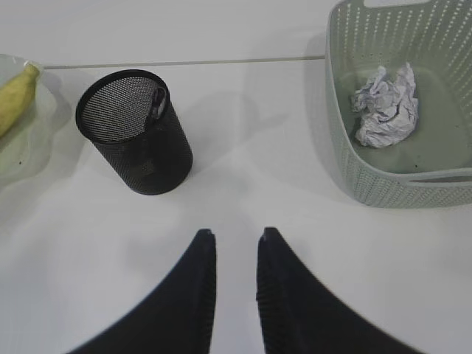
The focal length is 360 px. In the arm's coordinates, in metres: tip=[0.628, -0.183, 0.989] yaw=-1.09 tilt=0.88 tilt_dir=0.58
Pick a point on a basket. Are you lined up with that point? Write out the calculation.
Basket: at (386, 38)
Where the gripper would land, going straight down: (262, 299)
Gap right in the picture ≈ 0.150 m
Gap up in the picture ≈ 0.262 m
Picture right, in the arm's axes = (cos(yaw), sin(yaw)) = (cos(-1.09), sin(-1.09)) = (0.462, -0.887)
Picture up, in the arm's axes = (-sin(yaw), cos(yaw)) = (0.887, 0.462)
Move = gap right * picture right + gap up * picture up = 0.150 * (0.462, -0.887) + 0.262 * (0.887, 0.462) = (0.302, -0.012) m
New position = tip + move = (0.628, -0.183) + (0.302, -0.012) = (0.930, -0.195) m
Length of the move = sqrt(0.302^2 + (-0.012)^2) = 0.302 m
Lined up (within 0.02 m)? 0.302 >= 0.02, so no
